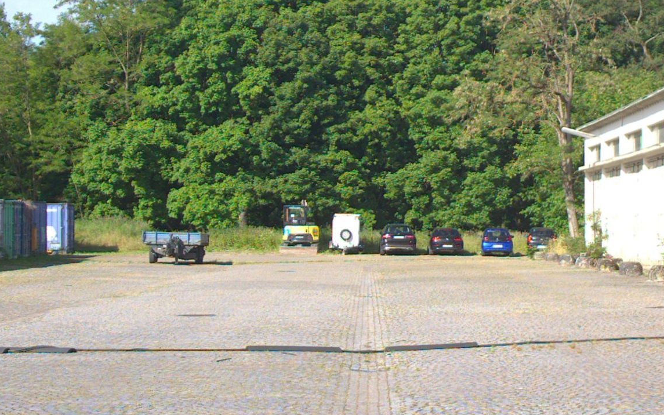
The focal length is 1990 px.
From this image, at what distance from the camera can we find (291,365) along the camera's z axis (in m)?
23.2

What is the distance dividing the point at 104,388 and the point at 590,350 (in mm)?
7574

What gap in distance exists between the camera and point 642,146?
243 ft

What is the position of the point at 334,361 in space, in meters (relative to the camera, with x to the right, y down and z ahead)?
(0.03, 1.84, 23.80)

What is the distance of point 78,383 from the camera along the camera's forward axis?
1999 centimetres

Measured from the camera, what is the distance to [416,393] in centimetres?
1935

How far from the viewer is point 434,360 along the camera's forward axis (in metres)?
24.1

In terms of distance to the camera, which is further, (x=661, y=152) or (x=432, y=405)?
(x=661, y=152)

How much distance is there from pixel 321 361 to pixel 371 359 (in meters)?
1.10

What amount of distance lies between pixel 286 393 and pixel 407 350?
7453 mm

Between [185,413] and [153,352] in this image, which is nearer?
[185,413]

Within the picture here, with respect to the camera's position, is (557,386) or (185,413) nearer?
(185,413)

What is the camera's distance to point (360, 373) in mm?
22088

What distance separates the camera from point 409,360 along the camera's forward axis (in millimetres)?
24514

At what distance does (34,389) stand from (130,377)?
1981 mm

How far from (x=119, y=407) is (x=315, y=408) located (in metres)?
1.70

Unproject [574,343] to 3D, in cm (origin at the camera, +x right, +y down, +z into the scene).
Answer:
(320, 179, 2619)

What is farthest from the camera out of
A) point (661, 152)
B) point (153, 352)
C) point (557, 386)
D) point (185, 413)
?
point (661, 152)

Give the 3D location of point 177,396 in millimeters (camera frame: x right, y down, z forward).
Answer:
(-1447, 1753, 18557)

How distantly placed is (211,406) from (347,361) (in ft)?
21.8

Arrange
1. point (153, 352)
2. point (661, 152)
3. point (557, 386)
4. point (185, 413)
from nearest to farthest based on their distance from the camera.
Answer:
1. point (185, 413)
2. point (557, 386)
3. point (153, 352)
4. point (661, 152)

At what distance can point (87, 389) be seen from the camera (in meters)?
19.3

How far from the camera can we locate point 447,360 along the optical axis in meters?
23.9
